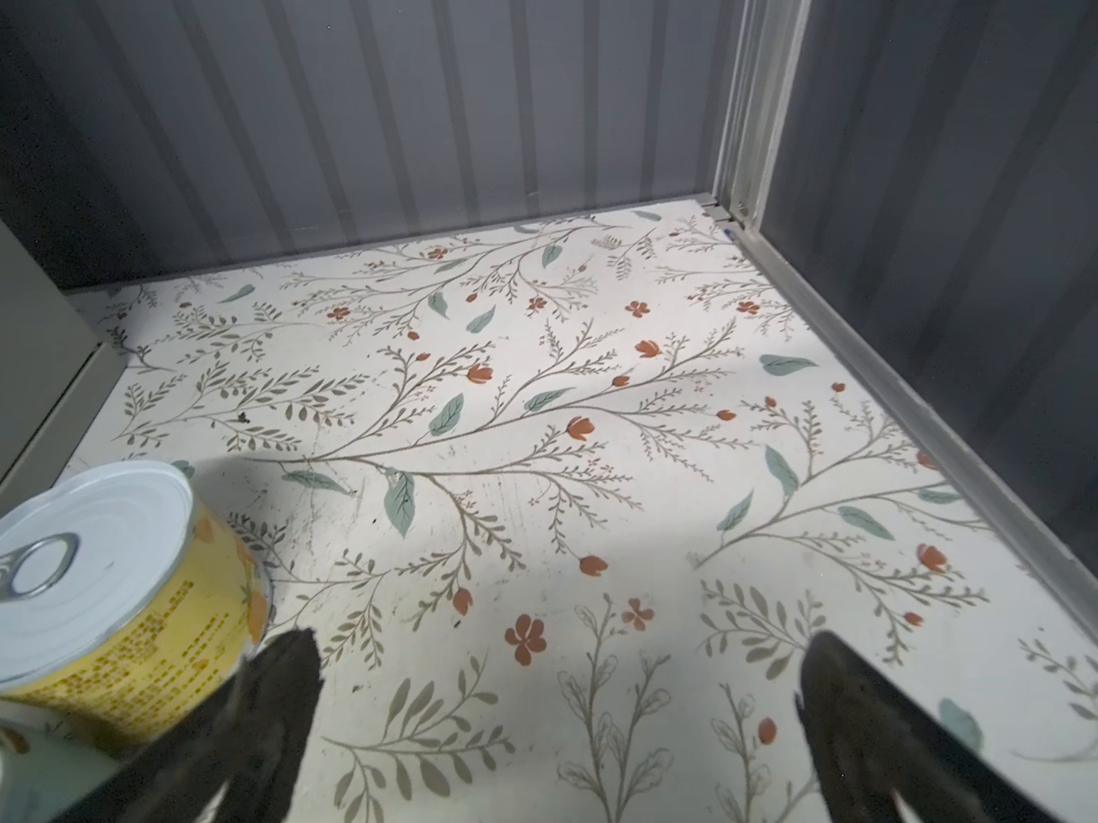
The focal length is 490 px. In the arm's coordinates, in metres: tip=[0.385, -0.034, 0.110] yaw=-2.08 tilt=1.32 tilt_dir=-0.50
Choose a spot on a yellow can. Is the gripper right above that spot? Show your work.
Yellow can: at (97, 613)
Going straight down, the gripper lands at: (566, 795)
Gap right in the picture ≈ -0.142 m
Gap up in the picture ≈ 0.033 m
Picture right, in the arm's axes = (cos(yaw), sin(yaw)) = (cos(-2.08), sin(-2.08)) = (-0.487, -0.873)
Picture up, in the arm's axes = (-sin(yaw), cos(yaw)) = (0.873, -0.487)
Move = gap right × picture right + gap up × picture up = -0.142 × (-0.487, -0.873) + 0.033 × (0.873, -0.487) = (0.098, 0.108) m
Target = tip + move = (0.385, -0.034) + (0.098, 0.108) = (0.483, 0.074) m
Length of the move = √(0.098² + 0.108²) = 0.146 m
Lined up (within 0.02 m)? 0.146 ≥ 0.02, so no
